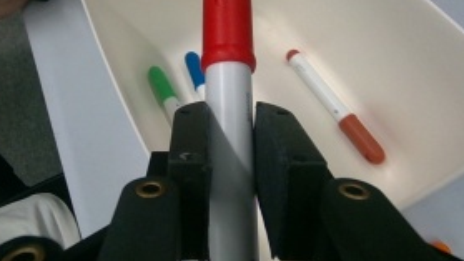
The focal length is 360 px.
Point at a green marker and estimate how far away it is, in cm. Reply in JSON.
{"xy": [162, 87], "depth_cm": 36.0}
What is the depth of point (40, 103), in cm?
128.4
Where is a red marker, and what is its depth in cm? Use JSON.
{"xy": [351, 127], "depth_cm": 30.9}
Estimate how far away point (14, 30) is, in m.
1.489
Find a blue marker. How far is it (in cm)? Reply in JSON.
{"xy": [190, 59], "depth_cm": 37.5}
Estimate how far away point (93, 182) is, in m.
0.348
